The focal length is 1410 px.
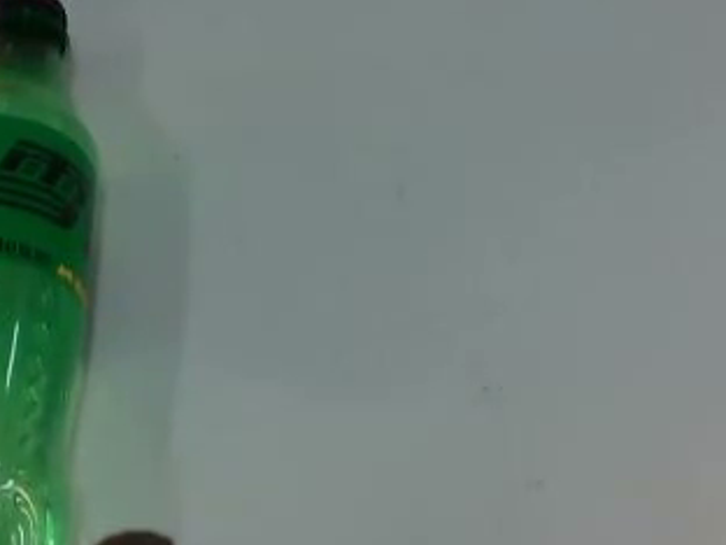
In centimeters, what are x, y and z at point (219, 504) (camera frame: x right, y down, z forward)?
(-4.4, 7.2, 43.9)

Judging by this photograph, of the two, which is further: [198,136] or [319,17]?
[319,17]

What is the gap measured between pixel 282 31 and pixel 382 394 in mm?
179

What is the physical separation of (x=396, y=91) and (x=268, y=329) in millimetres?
124

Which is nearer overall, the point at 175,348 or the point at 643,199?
the point at 175,348

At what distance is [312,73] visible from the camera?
558 mm

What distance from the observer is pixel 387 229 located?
0.510m

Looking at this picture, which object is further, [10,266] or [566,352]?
[566,352]

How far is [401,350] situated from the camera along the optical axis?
47.7 cm

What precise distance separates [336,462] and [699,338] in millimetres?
130

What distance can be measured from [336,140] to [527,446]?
146mm

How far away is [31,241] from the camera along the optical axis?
1.416 feet

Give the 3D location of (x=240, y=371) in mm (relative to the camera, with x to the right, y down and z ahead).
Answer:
(-40, 33, 470)

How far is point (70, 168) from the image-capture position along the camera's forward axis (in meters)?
0.462

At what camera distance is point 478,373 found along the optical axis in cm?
47.2

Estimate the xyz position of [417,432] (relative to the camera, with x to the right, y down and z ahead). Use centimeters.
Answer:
(1.7, 5.1, 45.7)

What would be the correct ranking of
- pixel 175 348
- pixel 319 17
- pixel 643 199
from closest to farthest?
pixel 175 348 < pixel 643 199 < pixel 319 17

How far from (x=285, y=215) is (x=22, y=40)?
0.398ft

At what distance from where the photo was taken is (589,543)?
0.435 meters

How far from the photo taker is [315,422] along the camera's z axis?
45.8 centimetres

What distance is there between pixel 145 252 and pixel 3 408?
0.355 feet

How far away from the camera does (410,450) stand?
1.485ft

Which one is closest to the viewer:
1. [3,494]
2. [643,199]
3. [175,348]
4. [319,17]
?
[3,494]
